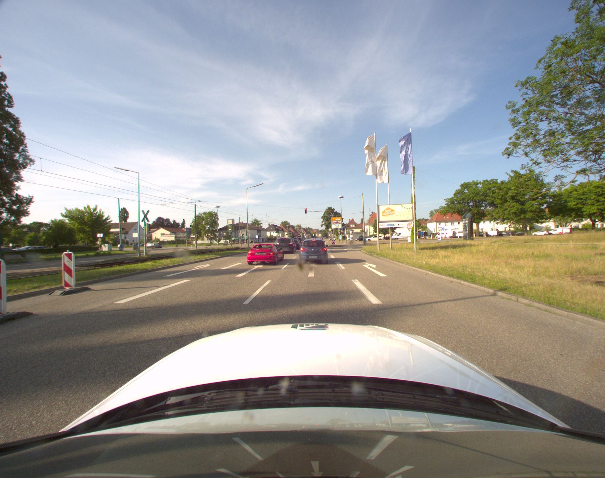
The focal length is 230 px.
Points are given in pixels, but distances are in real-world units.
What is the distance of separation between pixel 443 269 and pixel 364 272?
3195 millimetres

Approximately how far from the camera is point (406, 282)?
7573 mm

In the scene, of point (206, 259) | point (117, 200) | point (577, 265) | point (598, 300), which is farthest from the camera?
point (117, 200)

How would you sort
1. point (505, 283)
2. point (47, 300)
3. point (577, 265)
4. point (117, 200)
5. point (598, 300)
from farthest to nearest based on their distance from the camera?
point (117, 200)
point (577, 265)
point (505, 283)
point (47, 300)
point (598, 300)

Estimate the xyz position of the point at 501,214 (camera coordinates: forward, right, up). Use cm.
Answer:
(4087, 3506, 413)

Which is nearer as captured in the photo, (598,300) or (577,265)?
(598,300)

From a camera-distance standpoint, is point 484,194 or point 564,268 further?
point 484,194

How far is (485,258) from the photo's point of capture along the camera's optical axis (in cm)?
1328

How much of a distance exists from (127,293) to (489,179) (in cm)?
6778

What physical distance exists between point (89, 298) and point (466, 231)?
4619cm

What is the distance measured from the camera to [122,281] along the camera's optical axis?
8.18 m

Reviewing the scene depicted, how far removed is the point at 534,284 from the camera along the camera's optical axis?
6405 mm

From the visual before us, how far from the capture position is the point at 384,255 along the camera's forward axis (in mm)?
16572

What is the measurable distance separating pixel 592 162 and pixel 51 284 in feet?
66.3

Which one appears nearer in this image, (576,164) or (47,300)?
(47,300)

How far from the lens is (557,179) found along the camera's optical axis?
9.24 metres

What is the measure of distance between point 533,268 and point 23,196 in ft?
159

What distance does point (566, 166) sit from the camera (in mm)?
9217

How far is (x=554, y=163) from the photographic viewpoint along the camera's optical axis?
8.34 meters

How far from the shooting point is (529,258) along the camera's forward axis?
12.1m

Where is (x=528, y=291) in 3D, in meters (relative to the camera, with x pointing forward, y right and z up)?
(5.61, 5.48, -1.32)

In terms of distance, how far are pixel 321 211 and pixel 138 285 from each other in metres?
40.4

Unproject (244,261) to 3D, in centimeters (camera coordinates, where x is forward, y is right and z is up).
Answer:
(1512, -417, -157)
